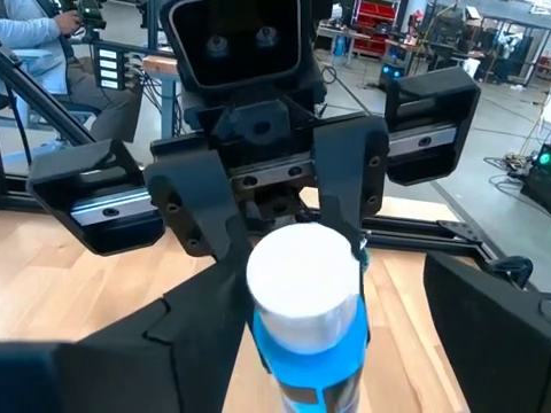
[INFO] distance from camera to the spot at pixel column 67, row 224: 16 centimetres
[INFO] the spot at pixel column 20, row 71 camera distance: 46 centimetres
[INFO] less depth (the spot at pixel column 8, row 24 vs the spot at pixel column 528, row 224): the spot at pixel column 8, row 24
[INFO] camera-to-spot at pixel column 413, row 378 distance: 37 centimetres
